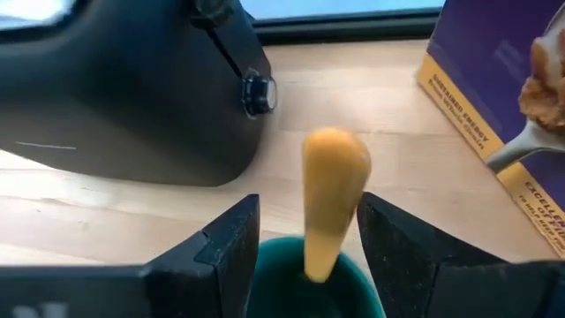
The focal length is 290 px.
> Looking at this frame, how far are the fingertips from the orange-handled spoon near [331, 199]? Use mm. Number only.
17
